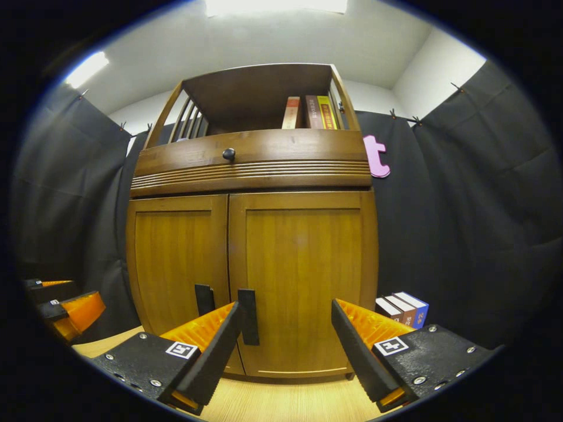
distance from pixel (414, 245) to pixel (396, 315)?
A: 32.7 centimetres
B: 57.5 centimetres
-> B
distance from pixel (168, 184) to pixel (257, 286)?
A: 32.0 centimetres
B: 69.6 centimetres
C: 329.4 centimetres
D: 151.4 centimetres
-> A
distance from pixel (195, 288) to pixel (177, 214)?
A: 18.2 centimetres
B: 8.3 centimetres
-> A
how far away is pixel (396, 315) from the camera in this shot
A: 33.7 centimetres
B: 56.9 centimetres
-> A
